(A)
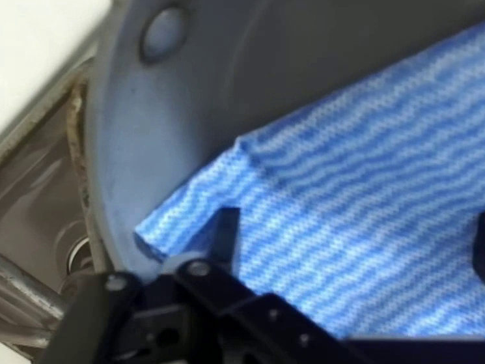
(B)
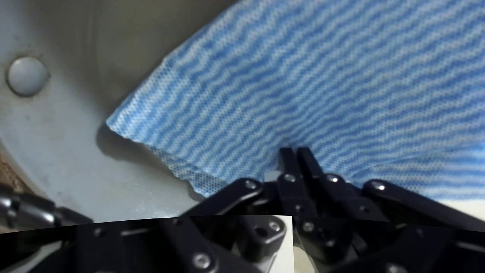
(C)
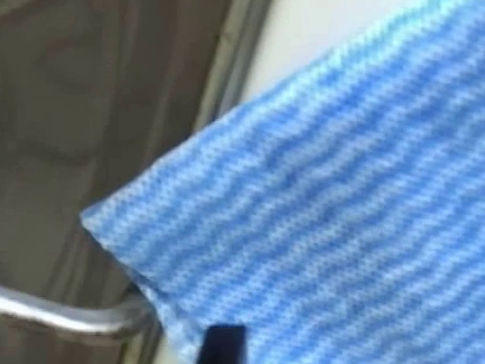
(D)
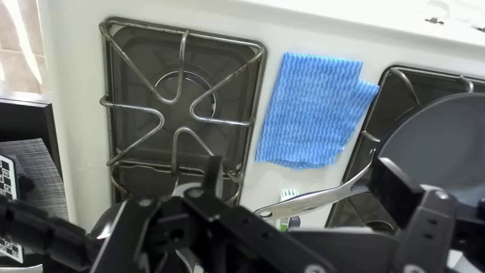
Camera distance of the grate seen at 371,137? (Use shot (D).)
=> 43.5 cm
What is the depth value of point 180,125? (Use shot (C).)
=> 21.8 cm
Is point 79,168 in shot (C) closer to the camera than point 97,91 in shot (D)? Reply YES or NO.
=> YES
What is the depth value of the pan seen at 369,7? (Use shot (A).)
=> 13.7 cm
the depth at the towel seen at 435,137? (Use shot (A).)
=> 14.3 cm
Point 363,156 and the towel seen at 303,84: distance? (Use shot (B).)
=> 5.7 cm
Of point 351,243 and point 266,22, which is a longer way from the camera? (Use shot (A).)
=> point 351,243
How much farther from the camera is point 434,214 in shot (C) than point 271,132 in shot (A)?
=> 4.7 cm
